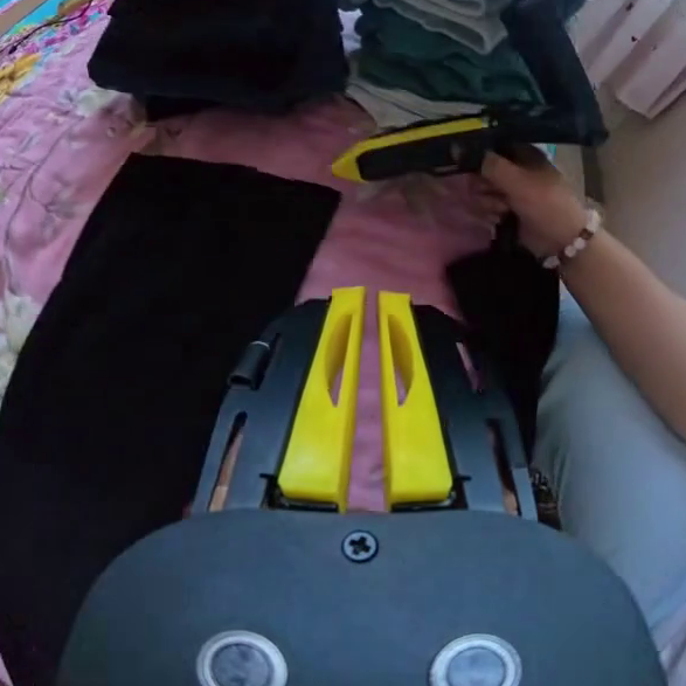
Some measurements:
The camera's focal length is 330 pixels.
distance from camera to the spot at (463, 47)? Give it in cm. 25.9 centimeters
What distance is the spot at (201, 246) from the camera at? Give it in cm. 28.8 centimeters
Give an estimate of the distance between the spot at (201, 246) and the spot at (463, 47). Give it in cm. 36.6 centimeters
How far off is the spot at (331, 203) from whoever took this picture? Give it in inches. 12.2 inches
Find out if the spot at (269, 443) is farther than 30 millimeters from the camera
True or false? true
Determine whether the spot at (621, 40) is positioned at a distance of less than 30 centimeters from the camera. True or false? false
